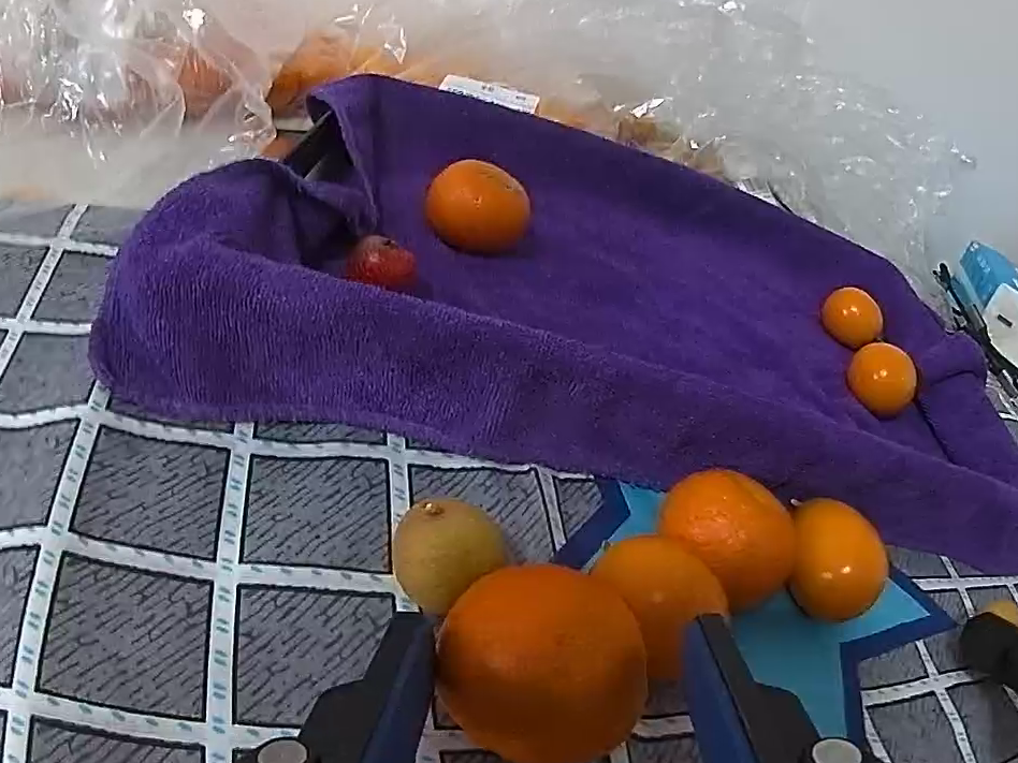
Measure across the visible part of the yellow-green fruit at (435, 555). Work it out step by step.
Physical span ~ 2.5 cm
Endpoints: (399, 585), (486, 514)
Apparent span = sqrt((486 - 399)**2 + (585 - 514)**2) = 112 px
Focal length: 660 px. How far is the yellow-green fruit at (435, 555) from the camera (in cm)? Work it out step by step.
Depth = focal length * physical span / apparent span = 660 * 2.5 / 112 = 14.7 cm
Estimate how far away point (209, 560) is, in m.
0.134
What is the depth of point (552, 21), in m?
0.347
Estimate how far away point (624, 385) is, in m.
0.175
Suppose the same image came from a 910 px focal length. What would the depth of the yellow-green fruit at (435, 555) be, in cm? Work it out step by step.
Depth = focal length * physical span / apparent span = 910 * 2.5 / 112 = 20.3 cm
